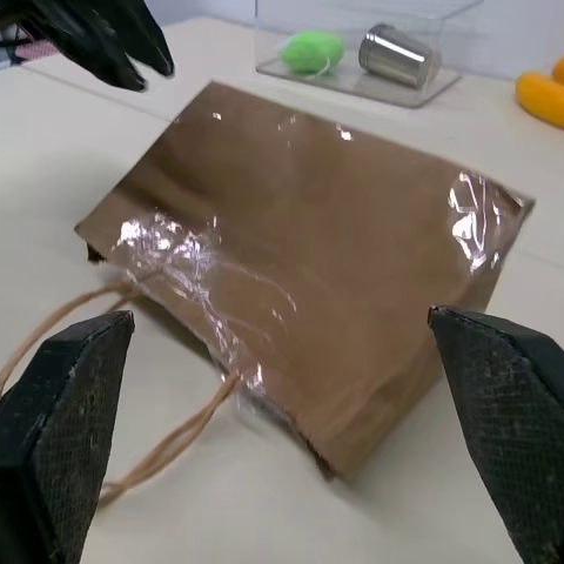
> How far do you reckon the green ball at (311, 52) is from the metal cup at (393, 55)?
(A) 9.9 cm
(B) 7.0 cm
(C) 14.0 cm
(A) 9.9 cm
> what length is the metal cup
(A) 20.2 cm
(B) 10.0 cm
(B) 10.0 cm
